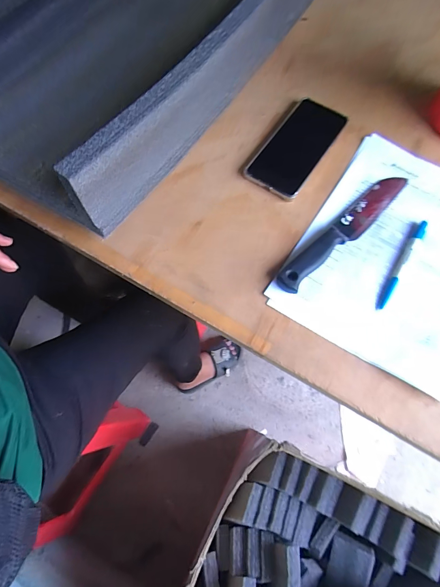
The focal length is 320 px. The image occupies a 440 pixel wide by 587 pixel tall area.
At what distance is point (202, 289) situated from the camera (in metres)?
0.37

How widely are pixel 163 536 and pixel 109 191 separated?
37.78 inches

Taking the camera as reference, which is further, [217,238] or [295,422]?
[295,422]

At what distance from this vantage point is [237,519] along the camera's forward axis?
0.64 meters

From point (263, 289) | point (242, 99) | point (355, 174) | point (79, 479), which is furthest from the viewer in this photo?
point (79, 479)

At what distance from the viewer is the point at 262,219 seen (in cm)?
40.7

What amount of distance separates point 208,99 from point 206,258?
0.681 ft

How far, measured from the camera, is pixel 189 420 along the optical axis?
1.02 m

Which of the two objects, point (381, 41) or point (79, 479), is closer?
point (381, 41)

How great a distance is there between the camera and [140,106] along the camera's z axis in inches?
12.78

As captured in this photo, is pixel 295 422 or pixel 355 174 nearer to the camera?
pixel 355 174

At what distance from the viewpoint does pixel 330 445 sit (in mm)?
973

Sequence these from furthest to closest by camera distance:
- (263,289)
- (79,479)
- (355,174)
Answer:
(79,479) > (355,174) > (263,289)

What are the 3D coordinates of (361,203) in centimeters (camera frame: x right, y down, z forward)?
(18.2, -11.6, 40.6)

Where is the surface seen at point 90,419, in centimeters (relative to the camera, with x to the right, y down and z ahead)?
(-19.8, 19.3, 48.6)

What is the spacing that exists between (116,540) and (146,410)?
0.34 metres

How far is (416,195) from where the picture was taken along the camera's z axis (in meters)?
0.42

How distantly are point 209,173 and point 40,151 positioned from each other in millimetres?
216

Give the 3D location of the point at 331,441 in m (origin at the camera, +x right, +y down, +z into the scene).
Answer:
(0.346, 0.460, 0.983)

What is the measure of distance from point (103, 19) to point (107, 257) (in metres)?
0.43

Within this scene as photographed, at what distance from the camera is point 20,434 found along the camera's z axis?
39.3 cm

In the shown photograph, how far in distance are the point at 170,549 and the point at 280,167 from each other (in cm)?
99.0

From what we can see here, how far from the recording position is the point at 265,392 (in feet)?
3.44
